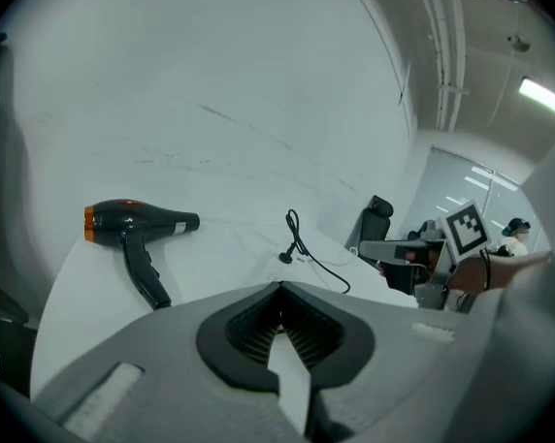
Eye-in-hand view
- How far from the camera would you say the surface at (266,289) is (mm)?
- 99 millimetres.
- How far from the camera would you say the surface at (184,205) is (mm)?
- 375 millimetres.
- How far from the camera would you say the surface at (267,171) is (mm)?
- 481 millimetres.
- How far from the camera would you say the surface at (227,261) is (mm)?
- 316 millimetres.
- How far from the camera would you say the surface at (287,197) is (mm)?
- 595 millimetres.
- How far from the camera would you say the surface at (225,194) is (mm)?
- 434 millimetres.
